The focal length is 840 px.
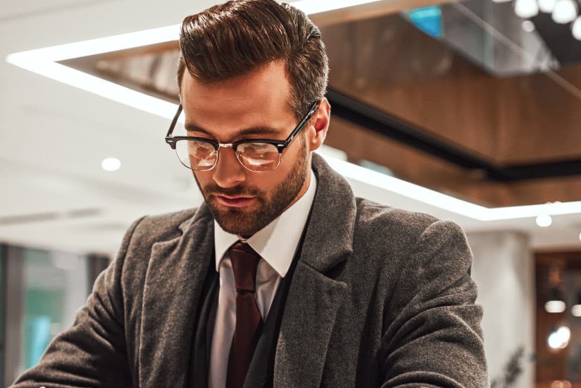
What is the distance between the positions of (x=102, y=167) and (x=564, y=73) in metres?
3.71

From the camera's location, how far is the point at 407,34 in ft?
18.3

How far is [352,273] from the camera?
1.18m

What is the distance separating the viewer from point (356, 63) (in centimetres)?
532

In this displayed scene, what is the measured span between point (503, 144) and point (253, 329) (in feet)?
22.0

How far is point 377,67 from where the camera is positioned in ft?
18.1

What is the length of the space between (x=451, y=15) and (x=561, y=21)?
728mm

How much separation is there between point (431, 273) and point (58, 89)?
4.16 metres

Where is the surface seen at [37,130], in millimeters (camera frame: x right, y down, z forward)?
(-1724, -433, 5854)

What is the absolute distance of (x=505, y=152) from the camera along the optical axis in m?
7.81

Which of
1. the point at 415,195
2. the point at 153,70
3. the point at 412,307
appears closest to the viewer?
the point at 412,307

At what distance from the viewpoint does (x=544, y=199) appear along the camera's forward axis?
870 centimetres

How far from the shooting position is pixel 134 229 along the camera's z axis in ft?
4.78

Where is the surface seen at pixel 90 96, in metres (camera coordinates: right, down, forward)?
(-1.19, -0.58, 5.09)

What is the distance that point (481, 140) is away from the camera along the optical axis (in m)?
7.38

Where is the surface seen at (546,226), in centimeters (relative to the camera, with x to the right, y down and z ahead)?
(308, 39, 1007)

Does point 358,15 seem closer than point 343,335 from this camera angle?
No

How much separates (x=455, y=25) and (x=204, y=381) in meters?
4.94

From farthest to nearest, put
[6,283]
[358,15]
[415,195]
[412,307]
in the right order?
[6,283], [415,195], [358,15], [412,307]

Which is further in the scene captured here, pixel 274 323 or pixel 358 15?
pixel 358 15

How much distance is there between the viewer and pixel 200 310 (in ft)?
4.14

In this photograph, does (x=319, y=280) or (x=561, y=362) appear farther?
(x=561, y=362)

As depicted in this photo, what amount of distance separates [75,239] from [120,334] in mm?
10004
